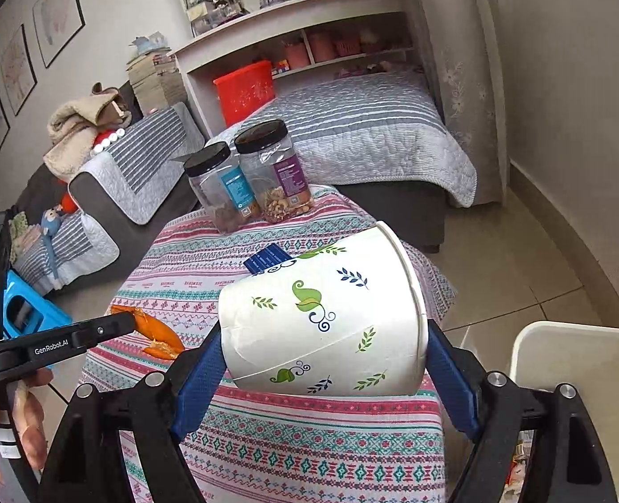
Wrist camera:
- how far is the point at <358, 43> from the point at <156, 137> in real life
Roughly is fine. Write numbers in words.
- Ninety-eight centimetres
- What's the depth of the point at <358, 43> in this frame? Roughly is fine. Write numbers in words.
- Ninety-seven centimetres
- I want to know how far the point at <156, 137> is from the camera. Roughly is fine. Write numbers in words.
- Ninety-six centimetres
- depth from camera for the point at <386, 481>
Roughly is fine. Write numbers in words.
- Seventeen centimetres
